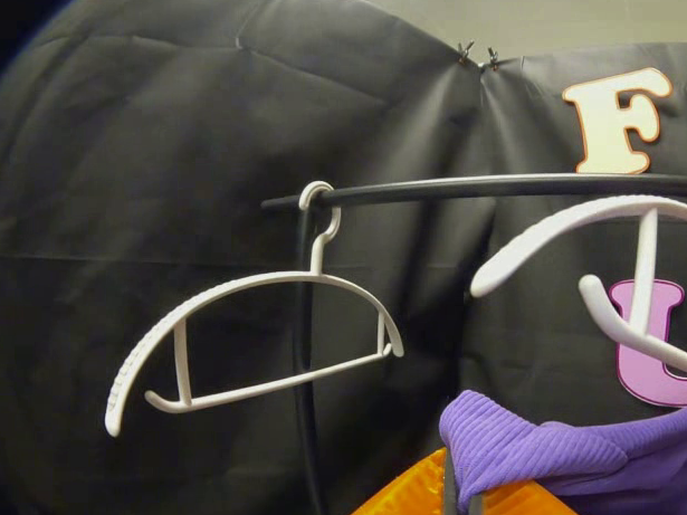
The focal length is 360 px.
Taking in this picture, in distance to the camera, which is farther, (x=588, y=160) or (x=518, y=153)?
(x=518, y=153)

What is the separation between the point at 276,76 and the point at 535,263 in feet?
2.185

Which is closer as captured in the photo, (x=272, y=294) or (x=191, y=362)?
(x=191, y=362)

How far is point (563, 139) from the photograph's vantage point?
26.85 inches

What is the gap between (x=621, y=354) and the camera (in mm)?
485

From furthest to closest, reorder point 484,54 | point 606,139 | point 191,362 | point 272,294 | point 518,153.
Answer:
point 484,54 → point 518,153 → point 606,139 → point 272,294 → point 191,362

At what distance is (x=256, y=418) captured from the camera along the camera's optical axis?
0.485 metres

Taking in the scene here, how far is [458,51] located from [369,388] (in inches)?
41.61

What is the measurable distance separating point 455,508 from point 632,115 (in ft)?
2.839

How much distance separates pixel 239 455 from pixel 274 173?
0.481 meters

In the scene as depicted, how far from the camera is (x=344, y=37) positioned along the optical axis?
643 mm

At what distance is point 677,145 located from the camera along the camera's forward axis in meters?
0.449

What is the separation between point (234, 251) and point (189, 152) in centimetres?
17.4

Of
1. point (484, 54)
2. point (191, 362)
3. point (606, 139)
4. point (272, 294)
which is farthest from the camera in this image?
point (484, 54)

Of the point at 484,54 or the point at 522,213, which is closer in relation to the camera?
the point at 522,213

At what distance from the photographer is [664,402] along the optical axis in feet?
1.268

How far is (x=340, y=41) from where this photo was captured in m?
0.633

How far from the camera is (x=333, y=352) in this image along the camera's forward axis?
20.89 inches

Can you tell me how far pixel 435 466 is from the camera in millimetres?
108

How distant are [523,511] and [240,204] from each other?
1.639 ft

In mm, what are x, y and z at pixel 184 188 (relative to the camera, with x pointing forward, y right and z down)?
(451, -225, -106)

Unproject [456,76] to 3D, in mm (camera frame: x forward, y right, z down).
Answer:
(865, 271, -593)

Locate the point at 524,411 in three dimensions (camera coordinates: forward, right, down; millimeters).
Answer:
(603, 354, 367)
